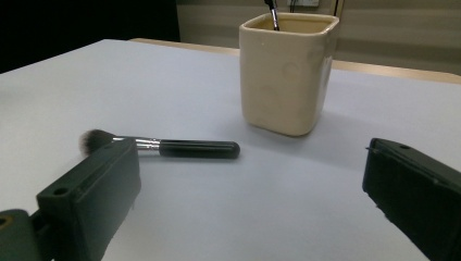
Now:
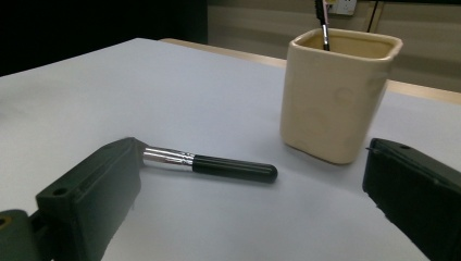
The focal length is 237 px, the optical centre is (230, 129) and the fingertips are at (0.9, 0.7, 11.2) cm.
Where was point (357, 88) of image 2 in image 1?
[300, 62]
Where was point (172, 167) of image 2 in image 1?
[140, 153]
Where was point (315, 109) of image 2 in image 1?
[268, 86]
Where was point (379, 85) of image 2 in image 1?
[320, 57]
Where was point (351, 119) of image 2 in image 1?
[299, 91]
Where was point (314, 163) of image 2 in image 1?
[274, 138]
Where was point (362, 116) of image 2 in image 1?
[308, 88]
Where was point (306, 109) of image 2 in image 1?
[260, 87]
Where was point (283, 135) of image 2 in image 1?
[245, 115]
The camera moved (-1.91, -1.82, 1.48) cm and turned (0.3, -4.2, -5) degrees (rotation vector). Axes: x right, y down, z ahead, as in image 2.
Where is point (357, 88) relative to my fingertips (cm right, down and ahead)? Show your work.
In image 1: (300, 62)
Lens distortion: small
Corrected for the turn = (300, 62) rotated by (-0.3, 4.2, 5) degrees = (325, 69)
Shift in x = 325 - 357 = -32 px
Pixels from centre = 325 - 230 = 95 px
Depth = (focal length · move right - pixels from centre · move ahead) / shift = (237 · (-1.91) - 95 · 1.48) / (-32) = (-452.67 - 140.6) / (-32) = -593.27 / (-32) = 18.5 cm
Right of the camera ≈ 10.0 cm
Down from the camera ≈ -3.3 cm
Offset = (right, down, depth) - fingertips = (10.0, -3.3, 18.5) - (0.9, 0.7, 11.2) = (9.1, -4.0, 7.3) cm
Between the fingers? no
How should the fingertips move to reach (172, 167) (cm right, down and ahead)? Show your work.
In image 1: (140, 153)
Lens distortion: small
Corrected for the turn = (140, 153) rotated by (-0.3, 4.2, 5) degrees = (158, 147)
Shift in y = 147 - 167 = -20 px
Pixels from centre = 147 - 129 = 18 px
Depth = (focal length · move down - pixels from centre · move ahead) / shift = (237 · (-1.82) - 18 · 1.48) / (-20) = (-431.34 - 26.64) / (-20) = -457.98 / (-20) = 22.9 cm
Right of the camera = (x - centre x) · depth / focal length = (172 - 230) · 22.9 / 237 = -5.6 cm
Down from the camera = (y - centre y) · depth / focal length = (167 - 129) · 22.9 / 237 = 3.7 cm
Offset = (right, down, depth) - fingertips = (-5.6, 3.7, 22.9) - (0.9, 0.7, 11.2) = (-6.5, 3.0, 11.7) cm
Between the fingers? no
